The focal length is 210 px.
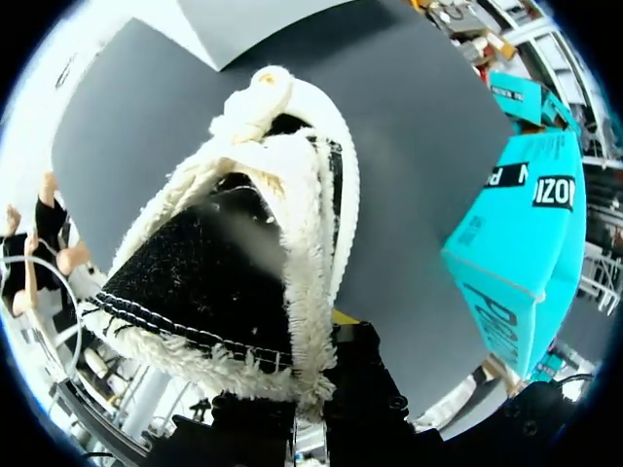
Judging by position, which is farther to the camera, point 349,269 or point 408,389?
point 408,389

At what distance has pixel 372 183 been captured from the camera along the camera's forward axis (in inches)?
8.30

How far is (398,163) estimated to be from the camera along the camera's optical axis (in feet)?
0.686

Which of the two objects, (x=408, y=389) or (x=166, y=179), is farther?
(x=408, y=389)

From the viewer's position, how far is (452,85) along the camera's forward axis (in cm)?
19.3

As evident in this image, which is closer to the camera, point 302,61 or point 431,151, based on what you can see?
point 302,61

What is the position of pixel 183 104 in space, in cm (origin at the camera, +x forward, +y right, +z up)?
(17.4, -15.1, 14.9)

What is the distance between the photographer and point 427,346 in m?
0.265

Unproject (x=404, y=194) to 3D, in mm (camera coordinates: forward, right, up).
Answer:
(215, 105, 41)

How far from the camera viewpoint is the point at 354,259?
0.224m

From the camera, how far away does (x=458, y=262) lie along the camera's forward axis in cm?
19.7

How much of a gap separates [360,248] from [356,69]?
0.213 m

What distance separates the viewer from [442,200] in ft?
0.724

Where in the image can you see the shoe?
(264, 244)

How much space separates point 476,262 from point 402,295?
10.6 centimetres

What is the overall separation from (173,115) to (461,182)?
375mm

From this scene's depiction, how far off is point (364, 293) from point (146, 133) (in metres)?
0.339

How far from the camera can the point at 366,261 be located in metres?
0.225
